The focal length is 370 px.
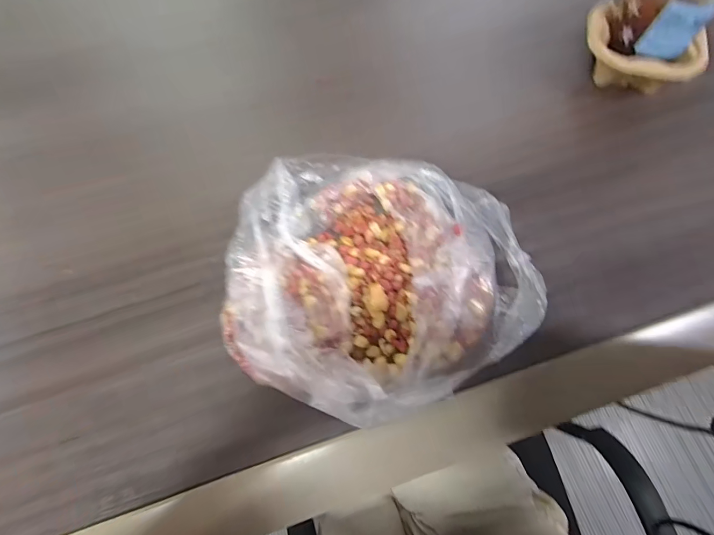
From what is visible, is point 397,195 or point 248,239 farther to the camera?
point 397,195

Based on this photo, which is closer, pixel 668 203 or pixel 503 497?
pixel 668 203

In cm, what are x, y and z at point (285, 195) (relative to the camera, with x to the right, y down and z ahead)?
(-6.7, -6.7, 34.5)

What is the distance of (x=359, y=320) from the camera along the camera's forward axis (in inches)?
11.89

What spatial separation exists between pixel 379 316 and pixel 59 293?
12.25 inches

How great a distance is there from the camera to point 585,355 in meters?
0.344

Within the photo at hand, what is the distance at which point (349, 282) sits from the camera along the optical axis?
312mm

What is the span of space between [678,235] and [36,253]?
595mm

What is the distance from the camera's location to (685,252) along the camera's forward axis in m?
0.326

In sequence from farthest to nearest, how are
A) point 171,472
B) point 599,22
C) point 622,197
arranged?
1. point 599,22
2. point 622,197
3. point 171,472

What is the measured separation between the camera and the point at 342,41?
2.940ft

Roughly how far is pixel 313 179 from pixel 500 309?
209 millimetres

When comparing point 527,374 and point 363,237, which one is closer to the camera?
point 363,237

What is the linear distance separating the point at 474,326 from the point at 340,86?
0.837 metres

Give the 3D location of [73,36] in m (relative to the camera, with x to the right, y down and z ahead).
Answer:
(-0.443, -0.362, 0.576)

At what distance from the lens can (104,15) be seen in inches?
25.00

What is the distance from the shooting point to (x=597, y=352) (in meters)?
0.336

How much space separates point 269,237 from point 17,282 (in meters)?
0.240

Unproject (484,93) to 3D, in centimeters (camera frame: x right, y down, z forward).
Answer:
(30.1, -41.1, 87.2)

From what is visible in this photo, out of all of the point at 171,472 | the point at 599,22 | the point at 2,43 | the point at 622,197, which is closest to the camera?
the point at 171,472

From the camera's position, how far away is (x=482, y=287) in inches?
12.02

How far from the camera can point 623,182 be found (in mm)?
334

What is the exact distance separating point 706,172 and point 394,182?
0.330m
